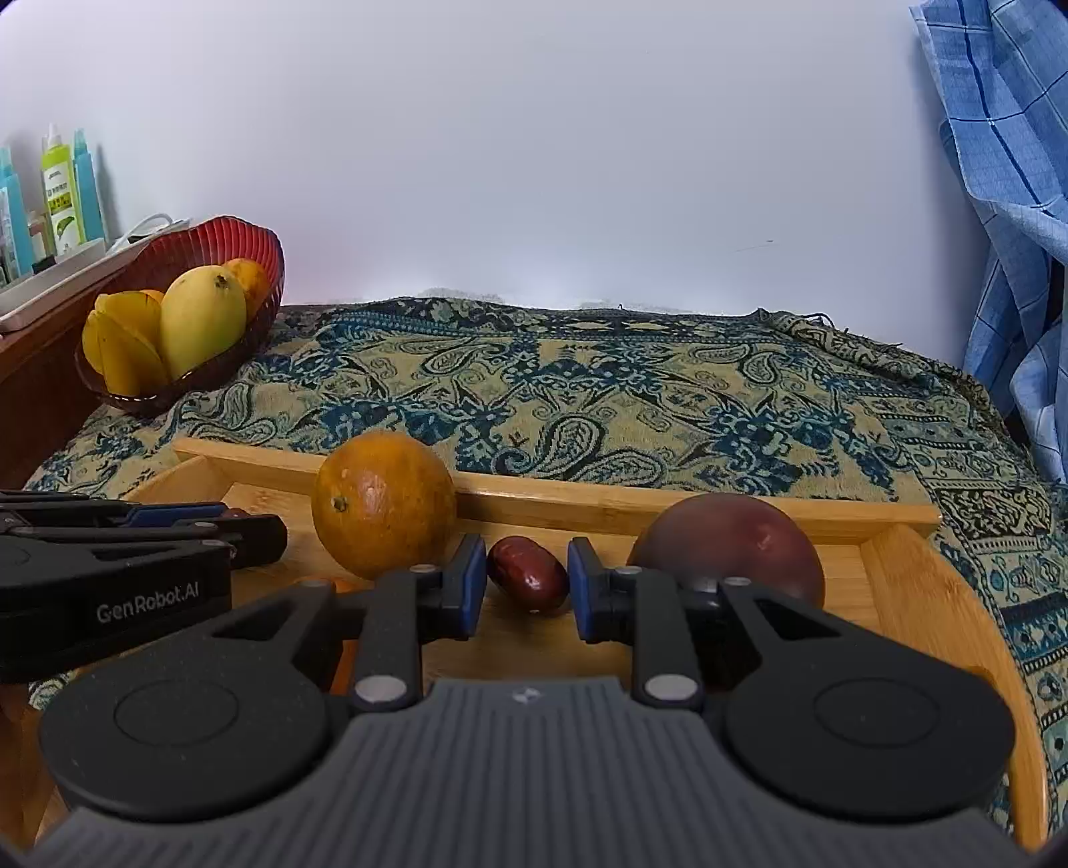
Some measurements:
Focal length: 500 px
<question>Of two statements, 'the red bowl @ (220, 239) is left of the centre' and 'the red bowl @ (220, 239) is right of the centre', which is false, the second or the first?</question>
<answer>The second</answer>
<question>On a centred gripper, which side is a bumper pad against the red bowl @ (220, 239) least needed, right or left?</question>
<answer>Right</answer>
